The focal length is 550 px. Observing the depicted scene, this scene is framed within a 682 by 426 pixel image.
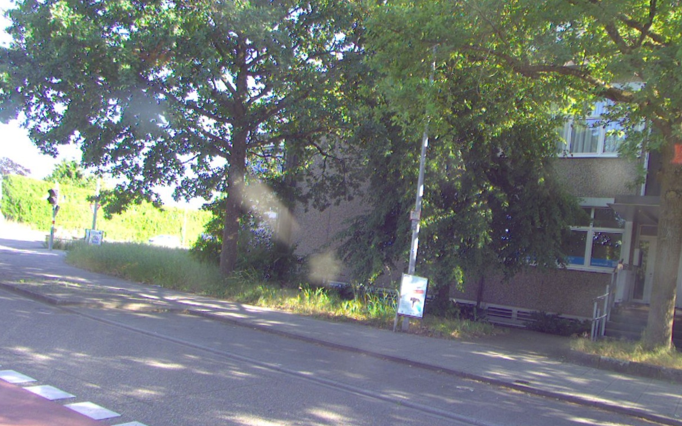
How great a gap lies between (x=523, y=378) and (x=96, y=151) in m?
15.5

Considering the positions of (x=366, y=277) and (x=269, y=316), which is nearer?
(x=269, y=316)

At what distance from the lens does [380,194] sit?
48.9 feet

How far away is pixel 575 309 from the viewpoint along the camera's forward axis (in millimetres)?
18105

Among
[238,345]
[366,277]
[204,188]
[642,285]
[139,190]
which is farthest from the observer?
[204,188]

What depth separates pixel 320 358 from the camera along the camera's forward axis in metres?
8.74

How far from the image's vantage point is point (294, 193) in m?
21.4

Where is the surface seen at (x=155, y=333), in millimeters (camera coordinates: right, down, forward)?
(-3146, 1994, 9635)

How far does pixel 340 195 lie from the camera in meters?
22.6

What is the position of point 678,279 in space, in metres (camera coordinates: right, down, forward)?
(6.33, 1.19, 9.82)

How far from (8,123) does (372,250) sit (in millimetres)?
9962

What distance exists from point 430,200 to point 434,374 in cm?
633

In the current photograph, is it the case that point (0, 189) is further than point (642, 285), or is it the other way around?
point (0, 189)

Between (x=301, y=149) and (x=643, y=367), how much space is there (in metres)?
19.3

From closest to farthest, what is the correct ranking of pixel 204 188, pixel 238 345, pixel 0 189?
pixel 238 345 → pixel 204 188 → pixel 0 189

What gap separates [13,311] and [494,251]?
10786mm

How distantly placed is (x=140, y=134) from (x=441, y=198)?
9055 mm

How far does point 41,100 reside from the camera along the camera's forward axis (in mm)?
15589

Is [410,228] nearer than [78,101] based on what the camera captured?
Yes

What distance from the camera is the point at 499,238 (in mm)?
14928

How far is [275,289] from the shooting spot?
52.0 feet

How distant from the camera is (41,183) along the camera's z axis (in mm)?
66518

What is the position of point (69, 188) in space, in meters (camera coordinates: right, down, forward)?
(-32.00, -2.56, 69.49)
